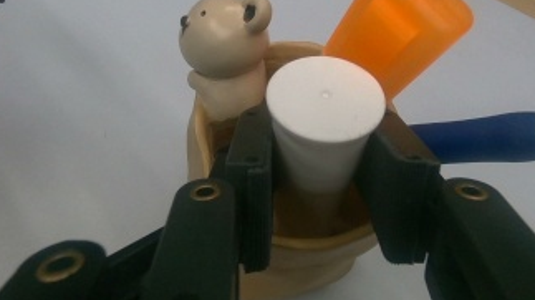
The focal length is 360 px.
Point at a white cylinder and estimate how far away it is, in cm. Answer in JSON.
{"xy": [325, 125], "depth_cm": 7.7}
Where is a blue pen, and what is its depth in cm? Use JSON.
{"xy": [497, 136], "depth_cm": 7.0}
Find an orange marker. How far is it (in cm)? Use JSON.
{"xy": [401, 19], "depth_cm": 7.2}
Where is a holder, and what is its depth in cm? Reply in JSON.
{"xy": [307, 277], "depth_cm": 10.0}
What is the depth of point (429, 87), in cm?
23.9
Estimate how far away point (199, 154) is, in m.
0.09
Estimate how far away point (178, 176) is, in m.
0.18
